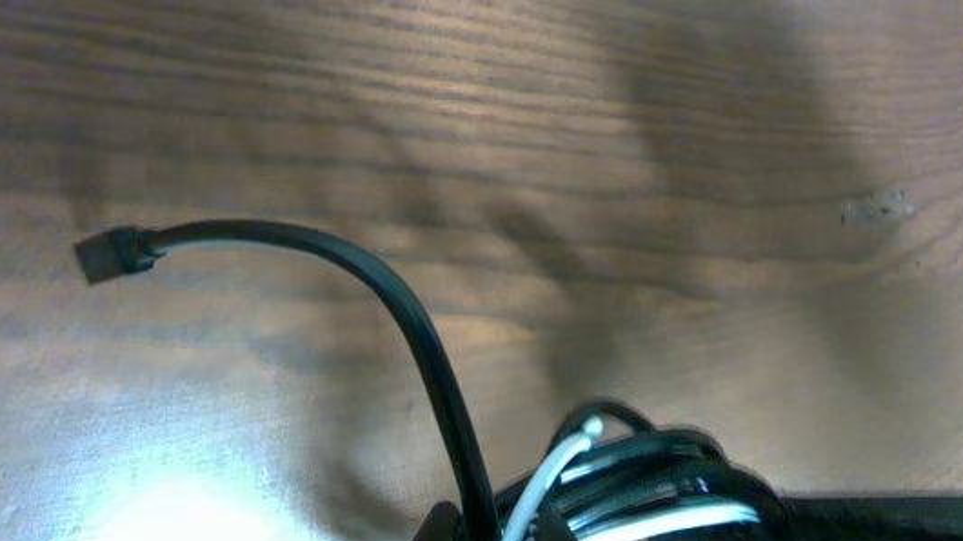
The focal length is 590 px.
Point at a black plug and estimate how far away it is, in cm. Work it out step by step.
Location: (115, 253)
Edge pixels: (110, 231), (125, 274)
Apparent span = √((125 - 110)² + (274 - 231)²) = 46 px
Physical span ≈ 1.1 cm
Depth = focal length × physical span / apparent span = 590 × 1.1 / 46 = 14.1 cm
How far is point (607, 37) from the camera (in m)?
0.233
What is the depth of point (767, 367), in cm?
30.6
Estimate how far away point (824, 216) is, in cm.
32.2
